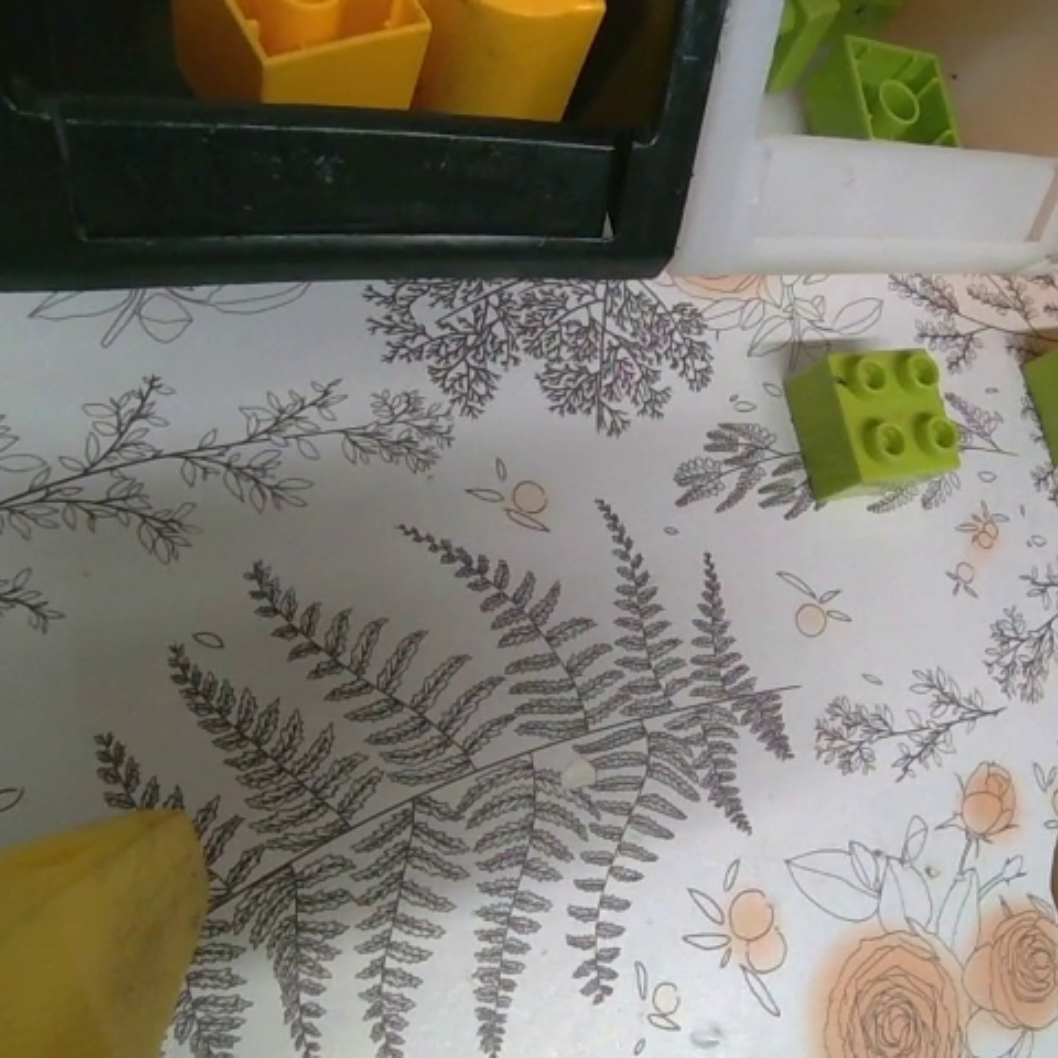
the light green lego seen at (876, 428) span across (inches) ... 1.4
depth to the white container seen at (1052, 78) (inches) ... 8.8
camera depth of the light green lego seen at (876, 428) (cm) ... 19.6
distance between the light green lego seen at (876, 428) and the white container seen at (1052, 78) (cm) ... 11.5
